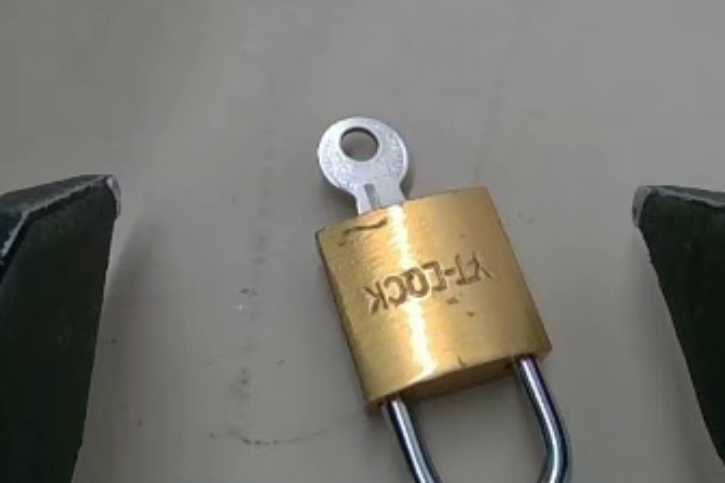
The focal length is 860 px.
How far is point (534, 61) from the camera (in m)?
0.126
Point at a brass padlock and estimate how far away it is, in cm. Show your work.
Location: (436, 305)
Endpoints: (349, 350), (529, 296)
Apparent size = √((529 - 349)² + (350 - 296)²) = 188 px
Real size ≈ 2.2 cm
Distance from the camera = focal length · real size / apparent size = 860 · 2.2 / 188 = 10.1 cm
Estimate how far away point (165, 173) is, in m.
0.116
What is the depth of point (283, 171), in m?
0.117
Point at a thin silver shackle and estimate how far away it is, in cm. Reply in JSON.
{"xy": [374, 175], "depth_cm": 11.4}
